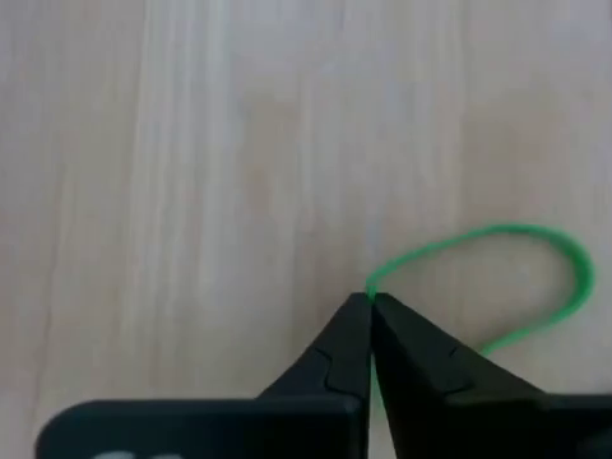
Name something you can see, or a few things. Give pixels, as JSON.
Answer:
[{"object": "rubber band", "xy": [517, 281]}]

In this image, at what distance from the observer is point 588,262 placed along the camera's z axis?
4.43 inches

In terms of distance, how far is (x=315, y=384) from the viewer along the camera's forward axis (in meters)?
0.06

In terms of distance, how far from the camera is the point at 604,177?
0.12 metres

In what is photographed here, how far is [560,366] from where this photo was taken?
0.11m

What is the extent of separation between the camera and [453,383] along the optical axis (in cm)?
5.9

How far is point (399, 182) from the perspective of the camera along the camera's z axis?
0.12m

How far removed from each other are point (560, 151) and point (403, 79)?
1.99 inches

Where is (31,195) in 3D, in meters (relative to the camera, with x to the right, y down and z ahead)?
(-0.076, -0.009, 0.117)

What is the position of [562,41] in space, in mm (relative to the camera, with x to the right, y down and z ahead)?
(78, -57, 121)

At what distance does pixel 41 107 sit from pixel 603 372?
0.574 ft

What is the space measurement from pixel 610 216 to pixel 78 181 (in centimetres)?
15.2

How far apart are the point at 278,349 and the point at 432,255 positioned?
50mm

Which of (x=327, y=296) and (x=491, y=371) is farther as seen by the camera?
(x=327, y=296)

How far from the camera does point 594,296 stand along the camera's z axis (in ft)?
0.37

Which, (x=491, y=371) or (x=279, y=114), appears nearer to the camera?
(x=491, y=371)

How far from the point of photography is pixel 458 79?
0.12 meters
